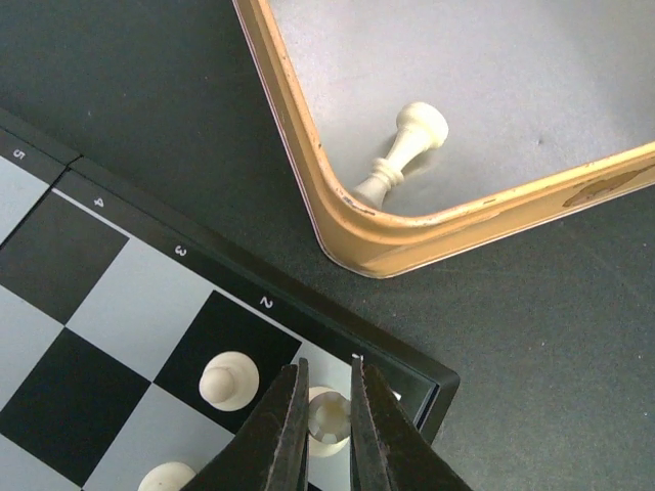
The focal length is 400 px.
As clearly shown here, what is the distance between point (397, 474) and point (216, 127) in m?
0.136

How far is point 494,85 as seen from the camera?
0.525ft

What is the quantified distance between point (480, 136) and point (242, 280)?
10.5 centimetres

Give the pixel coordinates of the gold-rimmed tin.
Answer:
[307,174]

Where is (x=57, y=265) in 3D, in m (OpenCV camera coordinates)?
(-0.083, 0.006, 0.122)

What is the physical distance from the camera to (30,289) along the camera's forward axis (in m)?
0.120

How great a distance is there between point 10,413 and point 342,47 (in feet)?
0.545

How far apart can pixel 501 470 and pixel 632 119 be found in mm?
142

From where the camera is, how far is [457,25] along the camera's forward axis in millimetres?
167

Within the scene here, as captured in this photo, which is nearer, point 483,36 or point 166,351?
point 166,351

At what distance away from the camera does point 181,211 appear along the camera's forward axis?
0.470 feet

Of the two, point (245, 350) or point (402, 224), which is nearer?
point (402, 224)

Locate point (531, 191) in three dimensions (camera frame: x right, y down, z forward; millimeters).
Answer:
(45, -12, 89)

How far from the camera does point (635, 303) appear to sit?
142 mm

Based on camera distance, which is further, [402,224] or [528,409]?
[528,409]

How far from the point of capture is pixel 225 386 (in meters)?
0.108

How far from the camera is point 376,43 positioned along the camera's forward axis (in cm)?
16.3

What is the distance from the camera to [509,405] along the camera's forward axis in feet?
0.431
